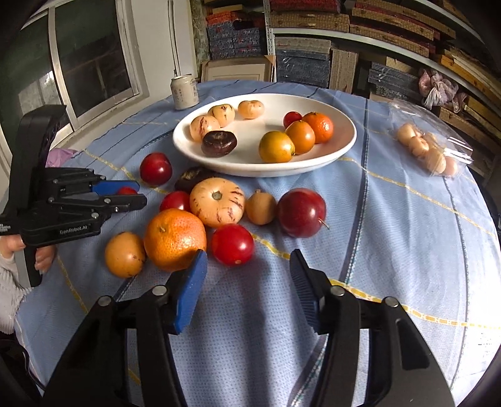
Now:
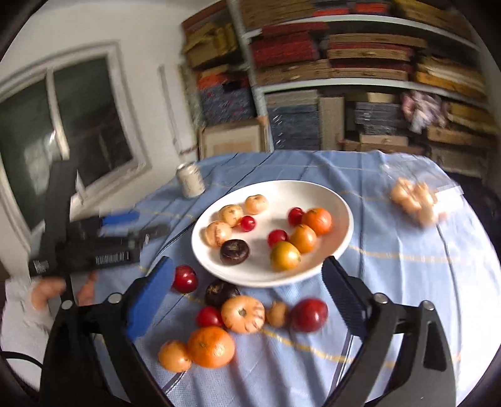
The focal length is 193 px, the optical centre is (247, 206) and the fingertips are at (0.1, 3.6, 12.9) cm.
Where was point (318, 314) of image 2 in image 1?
[313, 209]
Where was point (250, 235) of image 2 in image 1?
[239, 134]
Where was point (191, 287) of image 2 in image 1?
[162, 178]
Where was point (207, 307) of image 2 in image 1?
[174, 192]
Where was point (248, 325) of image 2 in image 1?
[222, 212]
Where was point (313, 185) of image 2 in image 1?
[316, 102]
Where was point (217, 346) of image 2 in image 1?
[180, 232]
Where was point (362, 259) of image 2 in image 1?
[365, 176]
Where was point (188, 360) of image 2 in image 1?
[139, 257]
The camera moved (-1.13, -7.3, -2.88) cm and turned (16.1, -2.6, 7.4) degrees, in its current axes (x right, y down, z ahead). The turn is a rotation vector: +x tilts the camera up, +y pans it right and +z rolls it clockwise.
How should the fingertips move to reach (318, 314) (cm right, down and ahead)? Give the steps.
Same point in image 1: (313, 209)
Lens distortion: too large to triangulate
Depth by eye ≈ 15.4 cm
Right of the camera ≈ 6.8 cm
Down from the camera ≈ 10.3 cm
From the fingertips = (right, down, depth) - fingertips = (6.8, 10.3, 15.4) - (0.1, 3.6, 12.9) = (6.7, 6.7, 2.5) cm
Between the fingers? no
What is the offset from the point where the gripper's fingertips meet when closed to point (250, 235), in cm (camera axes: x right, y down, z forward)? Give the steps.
Same point in image 1: (239, 134)
Lens distortion: too large to triangulate
Depth by eye ≈ 31.7 cm
Right of the camera = (x - centre x) * depth / focal length = (250 - 247) * 31.7 / 193 = 0.5 cm
Down from the camera = (y - centre y) * depth / focal length = (235 - 206) * 31.7 / 193 = 4.8 cm
From the fingertips = (right, down, depth) - fingertips = (0.5, 4.8, 31.7) - (0.1, 3.6, 12.9) = (0.4, 1.2, 18.8) cm
Between the fingers? no
